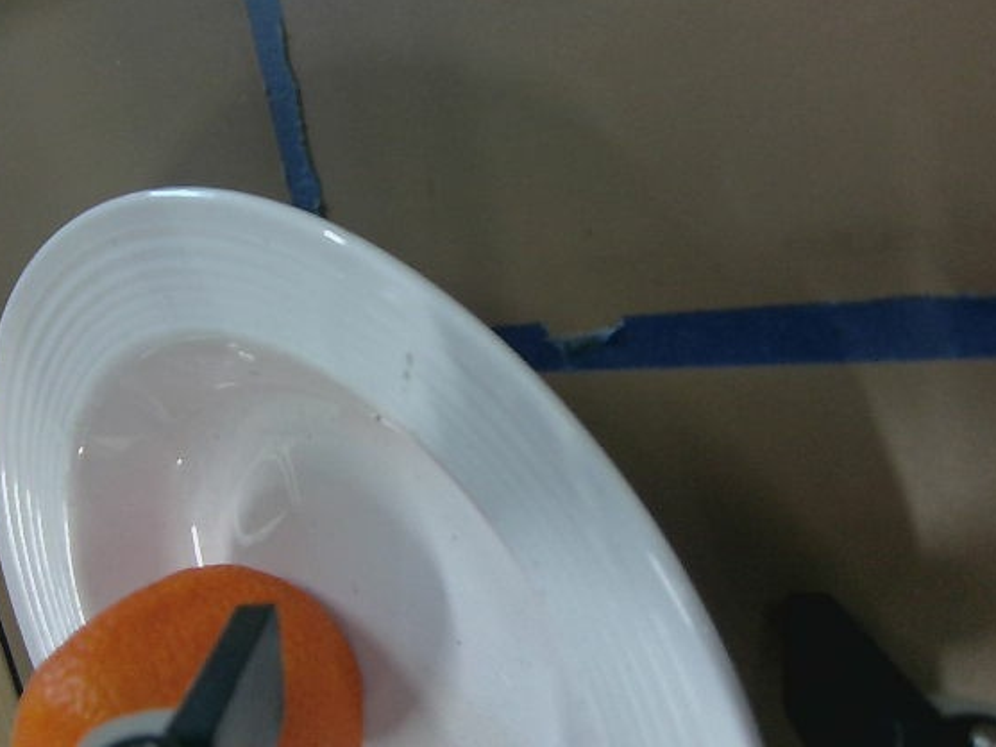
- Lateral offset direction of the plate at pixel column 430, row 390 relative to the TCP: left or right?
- Going by the photo, left.
